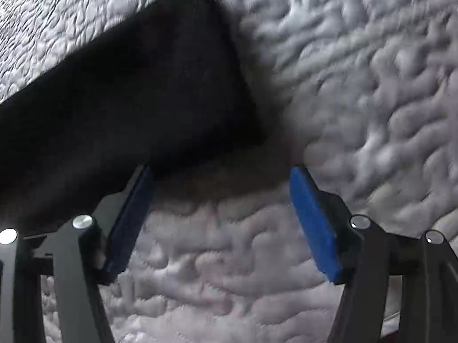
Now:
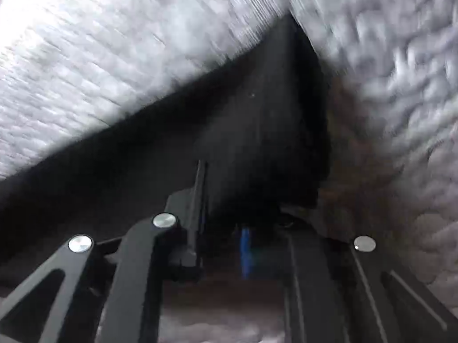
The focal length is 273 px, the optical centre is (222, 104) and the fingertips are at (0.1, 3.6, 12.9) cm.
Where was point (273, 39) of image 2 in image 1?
out of view
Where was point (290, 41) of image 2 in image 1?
out of view
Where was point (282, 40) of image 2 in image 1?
out of view
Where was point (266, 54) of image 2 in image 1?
[177, 7]
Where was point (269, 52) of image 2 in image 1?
[180, 6]
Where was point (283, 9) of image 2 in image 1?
out of view
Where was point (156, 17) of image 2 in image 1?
out of view
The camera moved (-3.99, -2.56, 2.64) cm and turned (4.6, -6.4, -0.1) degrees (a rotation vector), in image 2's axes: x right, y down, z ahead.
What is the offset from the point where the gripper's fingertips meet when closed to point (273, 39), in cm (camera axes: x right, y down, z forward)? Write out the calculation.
In image 1: out of view, so can't triangulate
Depth ≈ 16.5 cm
Right of the camera ≈ 3.2 cm
Down from the camera ≈ -4.1 cm
From the fingertips = (right, down, depth) - fingertips = (3.2, -4.1, 16.5) - (0.1, 3.6, 12.9) = (3.1, -7.7, 3.6) cm
Between the fingers? no
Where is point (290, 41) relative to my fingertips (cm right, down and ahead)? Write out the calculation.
In image 1: out of view, so can't triangulate
Depth ≈ 15.0 cm
Right of the camera ≈ 3.9 cm
Down from the camera ≈ -3.6 cm
From the fingertips = (right, down, depth) - fingertips = (3.9, -3.6, 15.0) - (0.1, 3.6, 12.9) = (3.8, -7.2, 2.1) cm
Between the fingers? no
